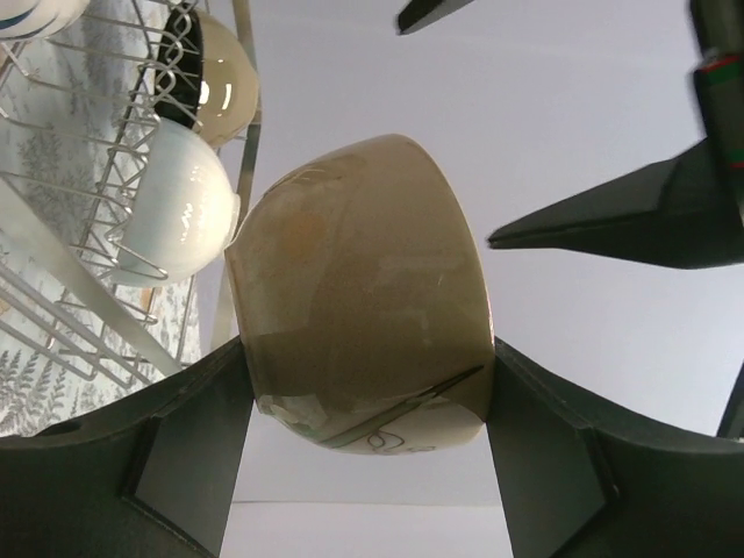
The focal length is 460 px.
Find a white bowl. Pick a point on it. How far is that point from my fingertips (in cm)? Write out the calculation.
Where the fingertips would meet: pixel (368, 343), depth ≈ 14.9 cm
White bowl: pixel (181, 226), depth ≈ 28.0 cm
Ahead = object depth - fingertip depth = 28.0 - 14.9 = 13.1 cm
Right of the fingertips ≈ -11.6 cm
Down from the fingertips ≈ -5.5 cm
Straight-line distance = sqrt(ahead^2 + right^2 + down^2) = sqrt(13.1^2 + (-11.6)^2 + (-5.5)^2) = 18.3 cm
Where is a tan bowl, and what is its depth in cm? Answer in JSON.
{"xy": [355, 264], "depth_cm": 12.1}
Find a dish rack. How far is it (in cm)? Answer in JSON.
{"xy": [91, 169], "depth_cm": 35.6}
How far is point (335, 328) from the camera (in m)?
0.12
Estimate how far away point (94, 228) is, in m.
0.37
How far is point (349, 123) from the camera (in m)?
0.64
